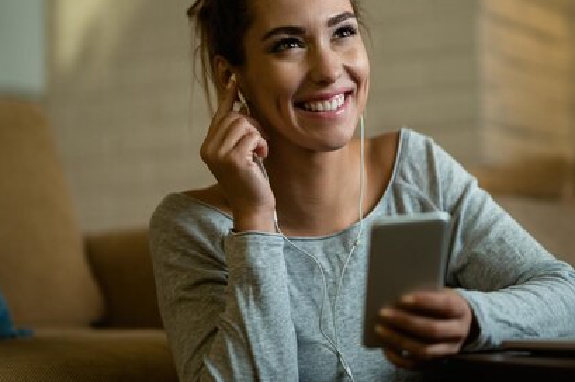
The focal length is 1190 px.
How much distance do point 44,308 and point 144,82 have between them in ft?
5.92

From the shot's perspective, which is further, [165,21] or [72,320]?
[165,21]

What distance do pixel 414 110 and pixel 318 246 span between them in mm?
1898

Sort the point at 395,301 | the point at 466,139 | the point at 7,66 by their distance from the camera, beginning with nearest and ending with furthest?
the point at 395,301, the point at 466,139, the point at 7,66

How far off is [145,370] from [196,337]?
39cm

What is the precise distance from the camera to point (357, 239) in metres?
1.50

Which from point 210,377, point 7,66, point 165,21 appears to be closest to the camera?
point 210,377

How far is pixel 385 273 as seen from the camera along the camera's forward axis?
1.05 meters

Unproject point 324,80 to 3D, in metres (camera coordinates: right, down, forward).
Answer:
(0.05, -0.14, 1.48)

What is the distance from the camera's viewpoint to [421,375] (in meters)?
1.40

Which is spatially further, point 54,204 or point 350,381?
point 54,204

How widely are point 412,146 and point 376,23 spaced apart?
1.84 metres

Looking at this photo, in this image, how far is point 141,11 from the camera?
13.2 feet

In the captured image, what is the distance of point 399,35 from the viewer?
337cm

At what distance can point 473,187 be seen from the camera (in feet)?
5.07

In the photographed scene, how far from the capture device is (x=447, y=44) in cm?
329

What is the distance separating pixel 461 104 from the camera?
324 centimetres

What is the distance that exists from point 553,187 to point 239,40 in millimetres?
1365

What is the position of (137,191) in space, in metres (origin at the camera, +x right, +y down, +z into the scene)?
(-0.50, 0.00, 3.97)

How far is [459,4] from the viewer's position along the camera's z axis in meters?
3.26

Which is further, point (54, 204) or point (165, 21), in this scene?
point (165, 21)

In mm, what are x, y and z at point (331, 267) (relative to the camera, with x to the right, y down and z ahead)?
(54, 96, 1486)

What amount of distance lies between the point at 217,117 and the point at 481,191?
36 cm
